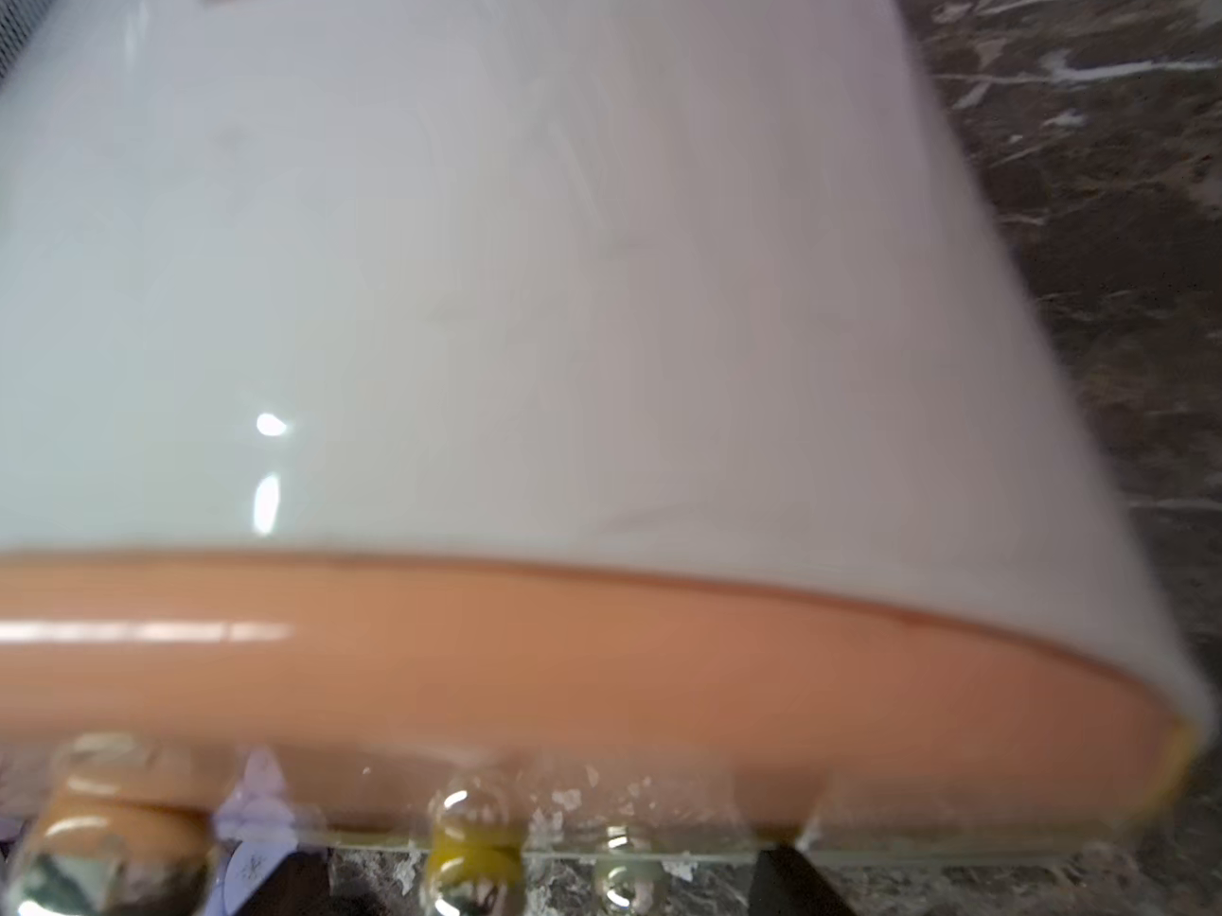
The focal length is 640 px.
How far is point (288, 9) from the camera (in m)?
0.067
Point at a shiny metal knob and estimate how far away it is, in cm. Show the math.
Location: (623, 908)
Endpoints: (593, 880), (667, 880)
Size in the image = 667 - 593 = 74 px
True size ≈ 2.9 cm
Distance = focal length × true size / size in the image = 640 × 2.9 / 74 = 25.1 cm
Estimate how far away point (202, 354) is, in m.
0.050
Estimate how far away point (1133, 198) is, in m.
0.237
